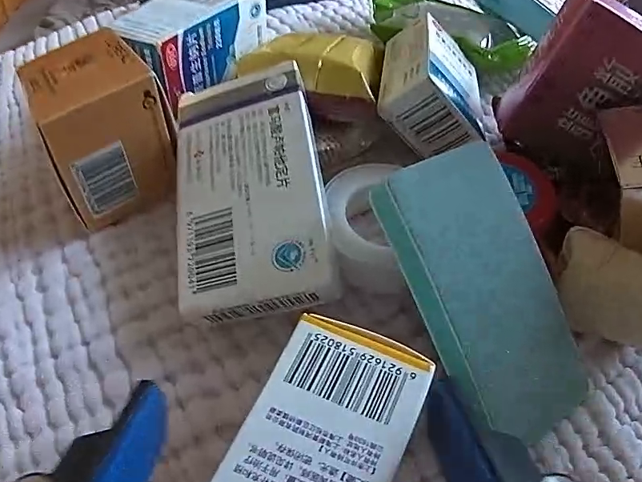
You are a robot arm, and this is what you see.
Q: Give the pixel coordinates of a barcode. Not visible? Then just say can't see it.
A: (345, 379)
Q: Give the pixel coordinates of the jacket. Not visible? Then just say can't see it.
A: can't see it
